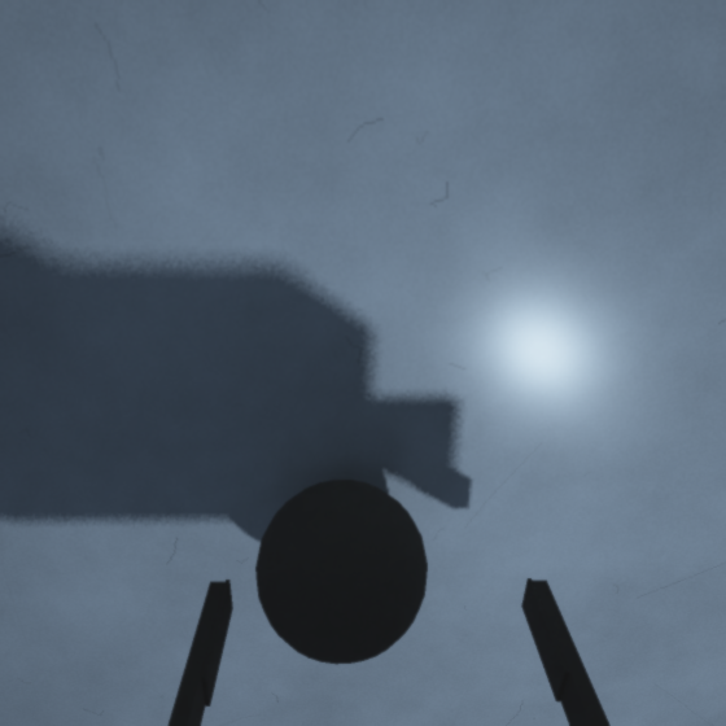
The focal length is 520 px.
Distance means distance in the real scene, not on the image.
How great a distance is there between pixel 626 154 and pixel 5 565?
208mm

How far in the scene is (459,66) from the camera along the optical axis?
0.115 meters

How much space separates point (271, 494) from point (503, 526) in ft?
0.238

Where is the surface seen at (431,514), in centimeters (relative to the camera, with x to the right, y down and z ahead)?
(2.1, 4.6, 16.1)

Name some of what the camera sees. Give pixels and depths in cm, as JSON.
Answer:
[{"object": "ball", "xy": [341, 572], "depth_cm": 11.7}]

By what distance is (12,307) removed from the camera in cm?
13.1

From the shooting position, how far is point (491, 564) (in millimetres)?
170

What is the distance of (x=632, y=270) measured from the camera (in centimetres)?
13.4

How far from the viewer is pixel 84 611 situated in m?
0.170

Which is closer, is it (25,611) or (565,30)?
(565,30)

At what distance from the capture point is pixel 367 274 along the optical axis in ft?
0.431

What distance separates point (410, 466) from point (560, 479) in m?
0.046

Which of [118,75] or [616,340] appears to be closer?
[118,75]

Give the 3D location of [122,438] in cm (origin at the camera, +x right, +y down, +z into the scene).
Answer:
(-6.7, 2.1, 14.6)

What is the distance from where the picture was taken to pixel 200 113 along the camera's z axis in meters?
0.116

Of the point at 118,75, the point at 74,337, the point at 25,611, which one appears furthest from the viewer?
the point at 25,611

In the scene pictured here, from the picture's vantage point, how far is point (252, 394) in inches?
5.63

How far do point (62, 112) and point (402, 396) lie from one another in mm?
104
